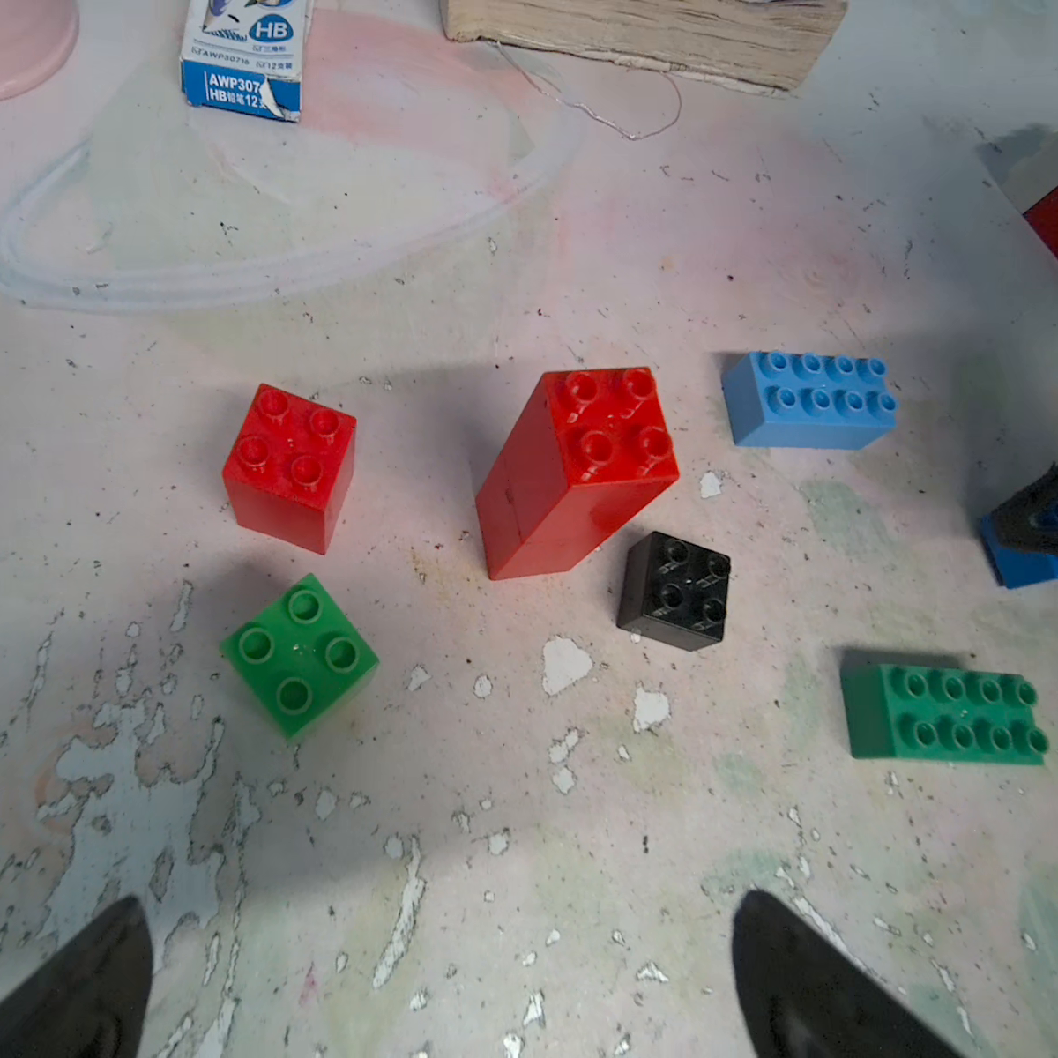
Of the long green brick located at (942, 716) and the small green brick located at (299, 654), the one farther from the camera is the long green brick.
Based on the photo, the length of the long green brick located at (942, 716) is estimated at 70 mm.
